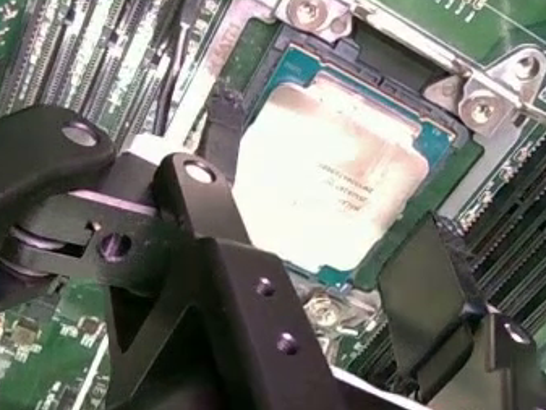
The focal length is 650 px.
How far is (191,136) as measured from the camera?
159 millimetres

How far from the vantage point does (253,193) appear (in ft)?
0.522

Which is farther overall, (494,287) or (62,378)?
(62,378)

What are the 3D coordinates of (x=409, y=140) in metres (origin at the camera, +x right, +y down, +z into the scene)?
(0.032, -0.015, 0.152)

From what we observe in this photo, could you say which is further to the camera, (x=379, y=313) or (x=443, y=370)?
(x=379, y=313)

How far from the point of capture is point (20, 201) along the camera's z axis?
0.086 meters

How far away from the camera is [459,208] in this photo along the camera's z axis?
0.546ft

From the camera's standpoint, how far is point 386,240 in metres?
0.173

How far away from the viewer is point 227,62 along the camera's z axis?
0.490 feet

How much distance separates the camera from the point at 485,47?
0.147m

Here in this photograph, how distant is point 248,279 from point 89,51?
86mm

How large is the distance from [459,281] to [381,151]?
40mm

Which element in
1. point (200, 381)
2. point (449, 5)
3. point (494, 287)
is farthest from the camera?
point (494, 287)

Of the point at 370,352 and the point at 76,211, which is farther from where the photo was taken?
the point at 370,352

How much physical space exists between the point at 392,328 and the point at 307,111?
0.052 meters

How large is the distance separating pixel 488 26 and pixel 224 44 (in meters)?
0.059

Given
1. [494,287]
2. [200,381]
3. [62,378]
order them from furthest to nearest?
[62,378], [494,287], [200,381]

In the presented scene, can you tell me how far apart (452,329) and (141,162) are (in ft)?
0.215

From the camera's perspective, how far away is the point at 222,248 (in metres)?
0.088

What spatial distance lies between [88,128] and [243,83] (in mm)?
53

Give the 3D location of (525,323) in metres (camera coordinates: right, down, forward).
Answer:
(0.074, 0.034, 0.185)

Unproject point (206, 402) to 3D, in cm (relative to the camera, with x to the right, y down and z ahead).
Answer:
(-0.8, 2.2, 7.2)

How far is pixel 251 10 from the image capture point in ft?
0.469
